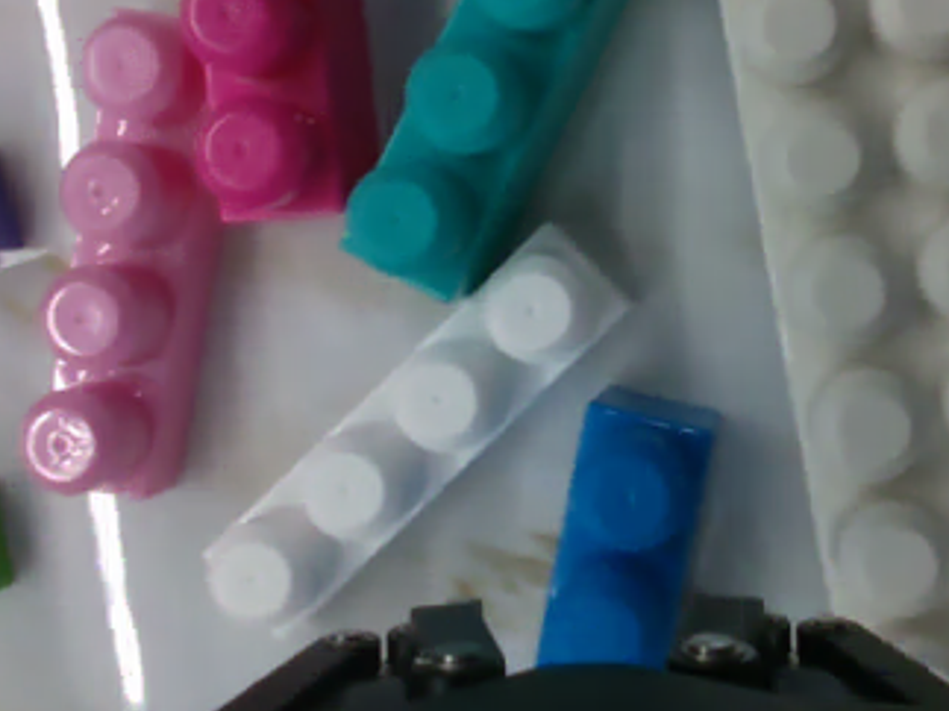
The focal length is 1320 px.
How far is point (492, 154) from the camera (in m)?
0.313
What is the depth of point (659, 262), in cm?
35.3
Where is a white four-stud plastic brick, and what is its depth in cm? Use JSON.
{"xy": [524, 327], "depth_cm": 31.9}
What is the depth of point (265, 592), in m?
0.327
